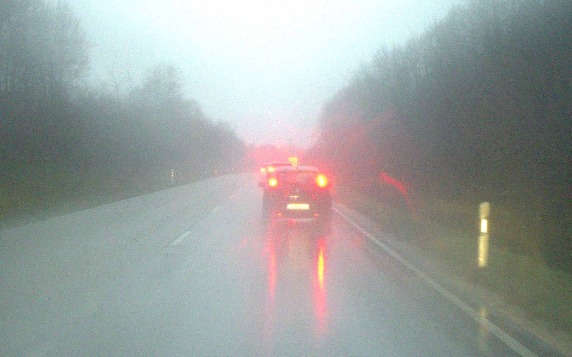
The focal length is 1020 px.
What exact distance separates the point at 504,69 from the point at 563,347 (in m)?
22.3

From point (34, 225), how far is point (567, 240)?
12417 millimetres

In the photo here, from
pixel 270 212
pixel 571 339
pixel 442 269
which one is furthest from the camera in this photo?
pixel 270 212

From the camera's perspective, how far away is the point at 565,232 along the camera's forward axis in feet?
79.6

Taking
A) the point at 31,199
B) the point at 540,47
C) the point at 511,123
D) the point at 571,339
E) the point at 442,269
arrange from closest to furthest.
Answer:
the point at 571,339
the point at 442,269
the point at 540,47
the point at 511,123
the point at 31,199

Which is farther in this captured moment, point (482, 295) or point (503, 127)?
point (503, 127)

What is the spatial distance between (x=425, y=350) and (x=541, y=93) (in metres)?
23.2

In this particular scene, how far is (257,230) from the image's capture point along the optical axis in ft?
76.8

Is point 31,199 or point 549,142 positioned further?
point 31,199

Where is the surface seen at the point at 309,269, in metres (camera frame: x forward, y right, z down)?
(23.58, 0.59, 2.18)

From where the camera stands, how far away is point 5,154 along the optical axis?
39510 mm

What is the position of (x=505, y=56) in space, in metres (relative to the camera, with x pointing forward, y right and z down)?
(30.38, 6.57, -3.52)

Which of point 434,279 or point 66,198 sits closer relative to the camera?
point 434,279

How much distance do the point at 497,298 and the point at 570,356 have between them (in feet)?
11.7

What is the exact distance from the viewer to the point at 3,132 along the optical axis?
4094 cm

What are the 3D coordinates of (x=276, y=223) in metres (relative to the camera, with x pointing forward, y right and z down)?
(23.52, -0.17, 1.12)

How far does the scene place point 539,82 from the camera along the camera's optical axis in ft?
97.7

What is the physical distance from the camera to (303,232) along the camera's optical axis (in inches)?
925

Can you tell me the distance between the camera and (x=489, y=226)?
47.3 ft

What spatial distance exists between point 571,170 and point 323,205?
6007mm

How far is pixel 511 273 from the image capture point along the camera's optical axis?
1416cm

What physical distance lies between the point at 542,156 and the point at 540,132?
0.78 meters

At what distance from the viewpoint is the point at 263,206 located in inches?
924
